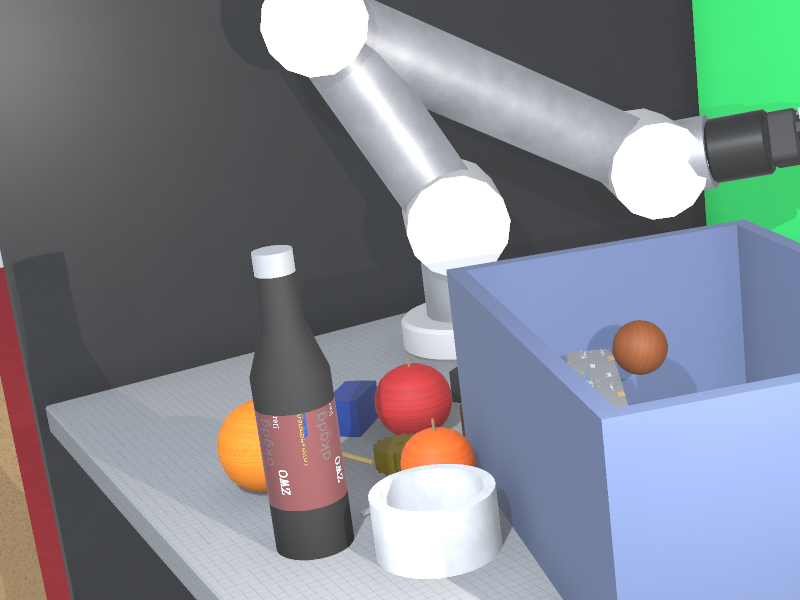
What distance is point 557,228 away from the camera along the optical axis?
1723mm

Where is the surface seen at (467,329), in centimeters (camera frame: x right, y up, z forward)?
(5.3, -2.3, 109.4)

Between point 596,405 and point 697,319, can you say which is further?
point 697,319

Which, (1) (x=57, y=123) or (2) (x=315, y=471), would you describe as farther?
(1) (x=57, y=123)

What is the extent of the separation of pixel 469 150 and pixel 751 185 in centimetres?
36.4

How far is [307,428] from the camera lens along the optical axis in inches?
39.91

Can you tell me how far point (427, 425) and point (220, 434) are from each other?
18.6 centimetres

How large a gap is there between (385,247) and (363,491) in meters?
0.517

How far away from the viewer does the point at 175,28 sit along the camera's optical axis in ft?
4.790

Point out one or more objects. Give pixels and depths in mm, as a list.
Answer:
- bottle [296, 419]: 1010 mm

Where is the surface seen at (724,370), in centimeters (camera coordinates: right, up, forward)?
(27.7, -6.0, 119.4)

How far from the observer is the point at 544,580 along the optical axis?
3.164ft

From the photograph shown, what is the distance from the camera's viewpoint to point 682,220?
1808 mm

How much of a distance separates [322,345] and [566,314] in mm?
467

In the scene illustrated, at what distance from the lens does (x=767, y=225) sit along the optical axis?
1.720 metres

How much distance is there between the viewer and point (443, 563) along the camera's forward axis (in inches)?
38.72

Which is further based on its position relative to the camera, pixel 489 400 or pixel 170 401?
pixel 170 401

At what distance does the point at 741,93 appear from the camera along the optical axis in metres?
1.707
